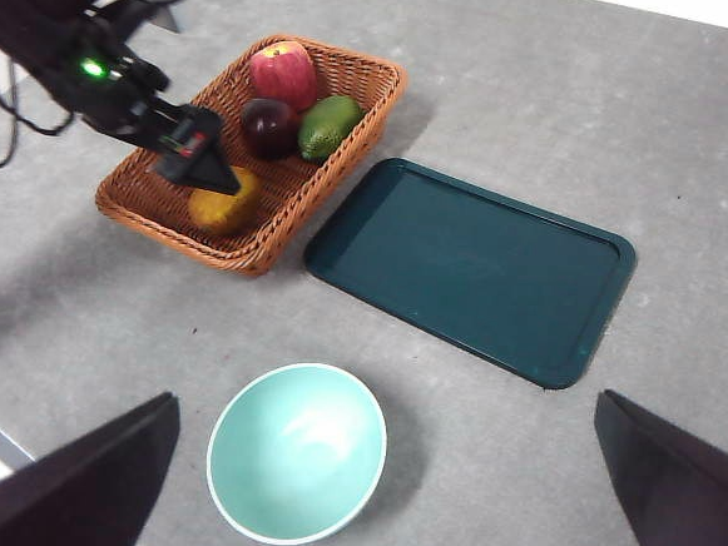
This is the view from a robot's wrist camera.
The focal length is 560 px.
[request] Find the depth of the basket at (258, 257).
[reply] around 47.1 cm
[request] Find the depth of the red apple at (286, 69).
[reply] around 58.3 cm
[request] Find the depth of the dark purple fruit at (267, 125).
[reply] around 56.2 cm
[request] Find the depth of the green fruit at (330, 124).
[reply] around 55.2 cm
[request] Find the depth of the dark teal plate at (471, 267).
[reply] around 50.1 cm
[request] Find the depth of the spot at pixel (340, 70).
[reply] around 61.6 cm
